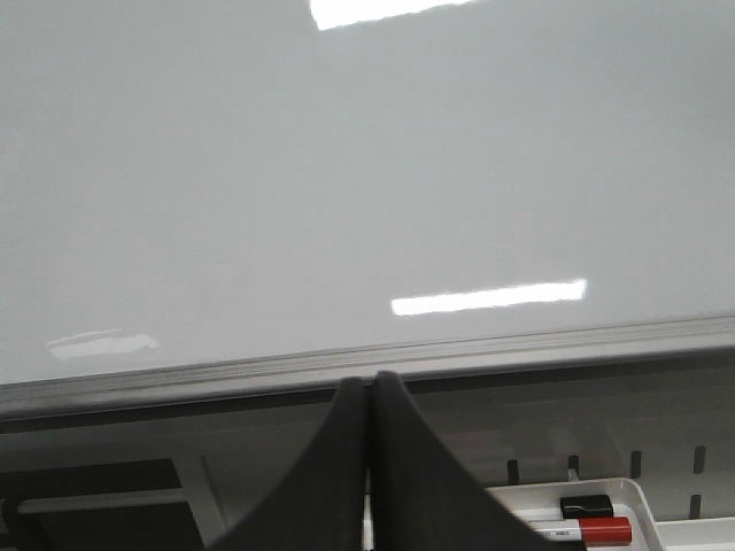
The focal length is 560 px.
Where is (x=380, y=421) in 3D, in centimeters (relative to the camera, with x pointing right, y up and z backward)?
(0.1, -2.6, -9.2)

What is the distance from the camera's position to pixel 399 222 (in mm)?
322

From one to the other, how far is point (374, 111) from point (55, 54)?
0.704 feet

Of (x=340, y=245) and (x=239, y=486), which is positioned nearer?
(x=340, y=245)

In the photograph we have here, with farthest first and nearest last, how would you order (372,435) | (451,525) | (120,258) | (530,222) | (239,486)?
(239,486) → (120,258) → (530,222) → (372,435) → (451,525)

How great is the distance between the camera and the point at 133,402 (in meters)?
0.325

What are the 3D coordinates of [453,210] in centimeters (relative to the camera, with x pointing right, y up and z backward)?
(4.6, 3.0, -31.9)

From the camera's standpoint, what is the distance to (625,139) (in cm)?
31.1

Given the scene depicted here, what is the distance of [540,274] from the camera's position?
0.306 meters

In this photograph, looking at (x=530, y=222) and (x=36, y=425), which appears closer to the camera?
(x=530, y=222)

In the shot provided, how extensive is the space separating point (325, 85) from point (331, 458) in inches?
11.55

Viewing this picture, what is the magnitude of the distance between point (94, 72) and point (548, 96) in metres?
0.282

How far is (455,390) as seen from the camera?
0.313 meters

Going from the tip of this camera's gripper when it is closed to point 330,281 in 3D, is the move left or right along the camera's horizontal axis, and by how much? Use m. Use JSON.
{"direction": "left", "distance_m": 0.025}

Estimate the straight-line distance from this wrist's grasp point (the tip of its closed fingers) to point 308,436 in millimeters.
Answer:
263

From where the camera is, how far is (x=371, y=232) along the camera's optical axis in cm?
32.3

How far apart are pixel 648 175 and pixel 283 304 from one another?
214 millimetres

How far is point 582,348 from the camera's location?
0.972 ft

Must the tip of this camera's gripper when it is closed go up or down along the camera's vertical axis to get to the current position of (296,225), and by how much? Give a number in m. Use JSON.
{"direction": "up", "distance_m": 0.054}

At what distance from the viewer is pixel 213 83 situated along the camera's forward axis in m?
0.351

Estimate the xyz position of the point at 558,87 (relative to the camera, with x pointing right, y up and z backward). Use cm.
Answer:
(10.6, 10.0, -32.1)

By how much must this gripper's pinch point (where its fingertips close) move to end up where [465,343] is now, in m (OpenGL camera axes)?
(0.050, -0.012, -0.190)

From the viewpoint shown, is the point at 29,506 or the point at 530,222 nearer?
the point at 530,222

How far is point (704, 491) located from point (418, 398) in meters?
0.219

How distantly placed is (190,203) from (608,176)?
24.2 cm

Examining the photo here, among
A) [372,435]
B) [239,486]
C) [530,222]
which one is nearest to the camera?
[372,435]

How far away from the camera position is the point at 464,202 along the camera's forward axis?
1.045ft
